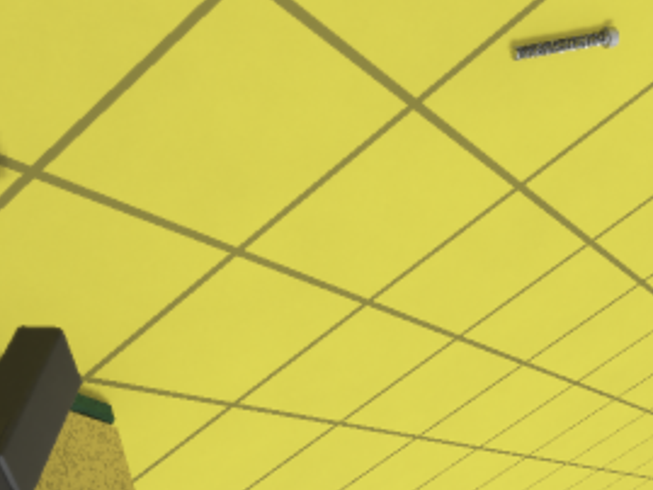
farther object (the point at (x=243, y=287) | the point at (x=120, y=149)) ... The point at (x=243, y=287)
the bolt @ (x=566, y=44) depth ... 19.2 cm
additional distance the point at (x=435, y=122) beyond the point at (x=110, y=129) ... 3.2 cm
